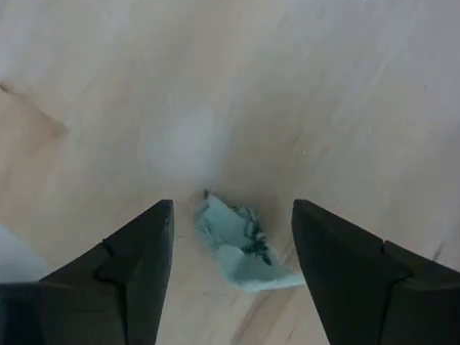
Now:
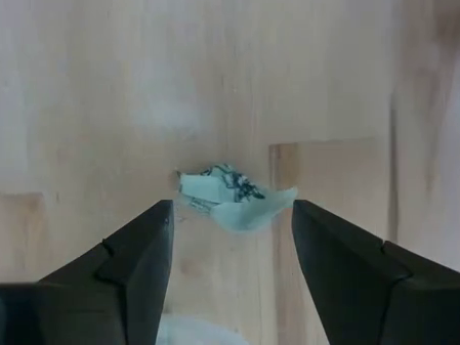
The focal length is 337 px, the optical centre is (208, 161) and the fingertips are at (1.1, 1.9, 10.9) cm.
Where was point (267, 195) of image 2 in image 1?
[273, 264]
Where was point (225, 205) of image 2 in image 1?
[233, 249]
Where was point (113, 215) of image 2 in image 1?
[116, 195]
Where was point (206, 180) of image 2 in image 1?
[230, 215]
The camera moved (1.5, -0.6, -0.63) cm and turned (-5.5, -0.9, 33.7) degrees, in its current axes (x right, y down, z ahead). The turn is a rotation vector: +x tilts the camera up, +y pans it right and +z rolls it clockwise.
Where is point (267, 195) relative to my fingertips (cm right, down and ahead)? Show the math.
Same point in image 1: (273, 264)
Lens distortion: small
Without the rotation = (273, 264) rotated by (5.5, 0.9, -33.7) degrees = (314, 178)
Disparity in x = 314 − 267 = 47 px
Pixels from centre = 314 − 208 = 106 px
Depth = (focal length × move right − pixels from centre × move ahead) ÷ disparity = (337 × 1.5 − 106 × (-0.63)) ÷ 47 = (505.5 − (-66.78)) ÷ 47 = 572.28 ÷ 47 = 12.2 cm
Right of the camera = (x − centre x) × depth ÷ focal length = (267 − 208) × 12.2 ÷ 337 = 2.1 cm
Down from the camera = (y − centre y) × depth ÷ focal length = (195 − 161) × 12.2 ÷ 337 = 1.2 cm
From the fingertips = (right, down, depth) − fingertips = (2.1, 1.2, 12.2) − (1.1, 1.9, 10.9) = (1.0, -0.7, 1.3) cm
Between the fingers? maybe
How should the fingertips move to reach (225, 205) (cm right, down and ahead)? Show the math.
Same point in image 1: (233, 249)
Lens distortion: small
Without the rotation = (233, 249) rotated by (5.5, 0.9, -33.7) degrees = (272, 188)
Disparity in x = 272 − 225 = 47 px
Pixels from centre = 272 − 208 = 64 px
Depth = (focal length × move right − pixels from centre × move ahead) ÷ disparity = (337 × 1.5 − 64 × (-0.63)) ÷ 47 = (505.5 − (-40.32)) ÷ 47 = 545.82 ÷ 47 = 11.6 cm
Right of the camera = (x − centre x) × depth ÷ focal length = (225 − 208) × 11.6 ÷ 337 = 0.6 cm
Down from the camera = (y − centre y) × depth ÷ focal length = (205 − 161) × 11.6 ÷ 337 = 1.5 cm
From the fingertips = (right, down, depth) − fingertips = (0.6, 1.5, 11.6) − (1.1, 1.9, 10.9) = (-0.5, -0.4, 0.7) cm
Between the fingers? maybe
